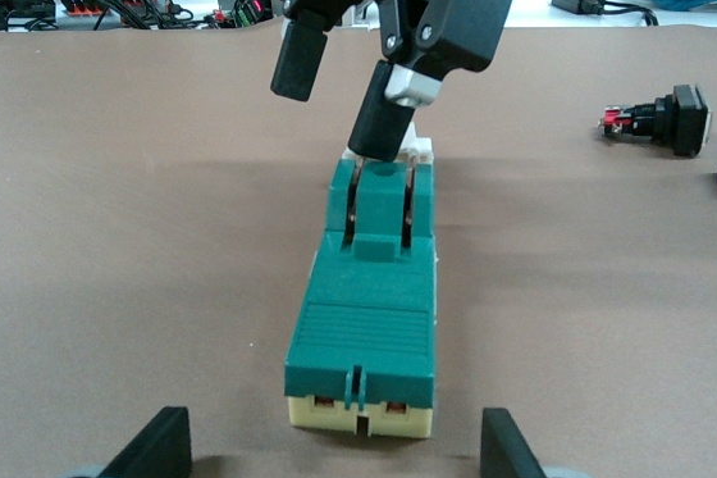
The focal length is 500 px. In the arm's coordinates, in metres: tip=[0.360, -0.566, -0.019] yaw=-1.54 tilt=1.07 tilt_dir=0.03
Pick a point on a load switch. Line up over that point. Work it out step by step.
Load switch: at (370, 309)
Going straight down, the gripper lands at: (335, 438)
Offset right in the image ≈ 0.013 m
Offset up in the image ≈ 0.021 m
Image right, in the arm's axes = (cos(yaw), sin(yaw)) = (cos(-1.54), sin(-1.54)) = (0.031, -1.000)
Image up, in the arm's axes = (-sin(yaw), cos(yaw)) = (1.000, 0.031)
Move = offset right × image right + offset up × image up = 0.013 × (0.031, -1.000) + 0.021 × (1.000, 0.031) = (0.021, -0.012) m
Target = tip + move = (0.360, -0.566) + (0.021, -0.012) = (0.381, -0.578) m
Distance to move = √(0.021² + (-0.012)²) = 0.024 m
Lined up before moving (within 0.02 m)? 0.024 ≥ 0.02, so no
